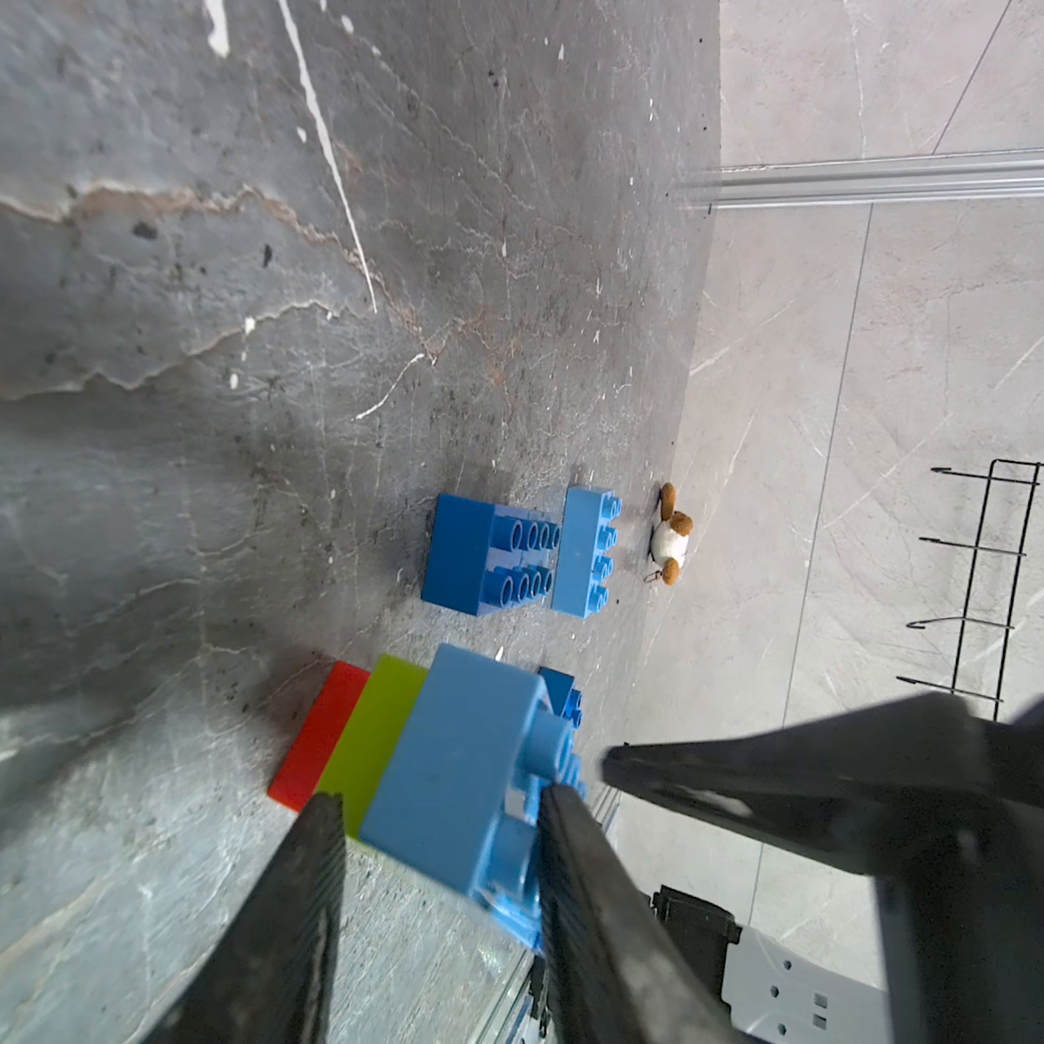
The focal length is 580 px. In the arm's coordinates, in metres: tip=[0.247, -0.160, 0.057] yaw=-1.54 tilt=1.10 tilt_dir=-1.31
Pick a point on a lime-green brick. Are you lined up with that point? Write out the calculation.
Lime-green brick: at (381, 715)
Where the gripper would land if lowered vertically: (439, 830)
Error right in the picture: about 0.014 m (measured in the arm's xy plane; from this camera angle, the point appears left of the landing spot)
Error up in the picture: about 0.006 m
Picture right, in the arm's axes = (cos(yaw), sin(yaw)) = (cos(-1.54), sin(-1.54)) = (0.031, -1.000)
Picture up, in the arm's axes = (-sin(yaw), cos(yaw)) = (1.000, 0.031)
Move = error right * picture right + error up * picture up = 0.014 * (0.031, -1.000) + 0.006 * (1.000, 0.031) = (0.006, -0.014) m
Target = tip + move = (0.247, -0.160) + (0.006, -0.014) = (0.253, -0.174) m
Length of the move = sqrt(0.006^2 + (-0.014)^2) = 0.015 m
Lined up (within 0.02 m)? 0.015 < 0.02, so yes
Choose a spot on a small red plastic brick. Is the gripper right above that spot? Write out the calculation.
Small red plastic brick: at (311, 741)
Where the gripper would land if lowered vertically: (439, 830)
Error right in the picture: about 0.018 m (measured in the arm's xy plane; from this camera angle, the point appears left of the landing spot)
Error up in the picture: about -0.011 m (measured in the arm's xy plane; from this camera angle, the point appears above the landing spot)
Picture right, in the arm's axes = (cos(yaw), sin(yaw)) = (cos(-1.54), sin(-1.54)) = (0.031, -1.000)
Picture up, in the arm's axes = (-sin(yaw), cos(yaw)) = (1.000, 0.031)
Move = error right * picture right + error up * picture up = 0.018 * (0.031, -1.000) + (-0.011) * (1.000, 0.031) = (-0.010, -0.018) m
Target = tip + move = (0.247, -0.160) + (-0.010, -0.018) = (0.237, -0.178) m
Length of the move = sqrt((-0.010)^2 + (-0.018)^2) = 0.021 m
Lined up (within 0.02 m)? 0.021 >= 0.02, so no
